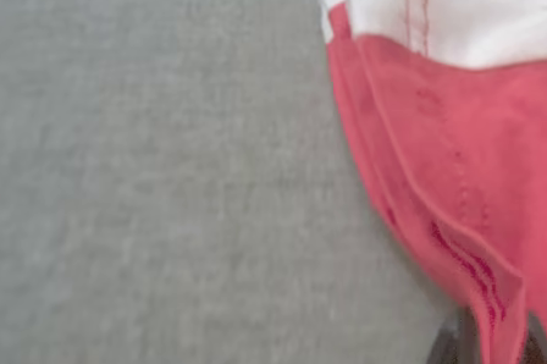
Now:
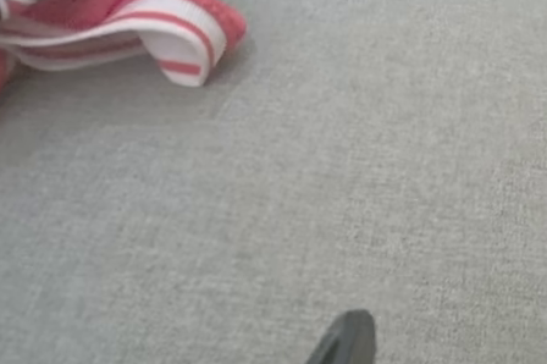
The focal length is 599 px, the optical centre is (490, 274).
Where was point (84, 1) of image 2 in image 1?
out of view
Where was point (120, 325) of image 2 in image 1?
out of view
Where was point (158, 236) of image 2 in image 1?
out of view
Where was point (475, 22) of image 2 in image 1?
[70, 87]
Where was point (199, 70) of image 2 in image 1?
out of view
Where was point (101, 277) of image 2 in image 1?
out of view
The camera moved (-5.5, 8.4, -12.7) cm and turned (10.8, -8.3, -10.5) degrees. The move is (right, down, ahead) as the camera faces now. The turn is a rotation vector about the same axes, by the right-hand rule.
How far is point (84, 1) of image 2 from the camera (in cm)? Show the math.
In image 1: out of view, so can't triangulate
Depth by eye ≈ 19.1 cm
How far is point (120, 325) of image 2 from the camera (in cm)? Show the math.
In image 1: out of view, so can't triangulate
Depth by eye ≈ 15.0 cm
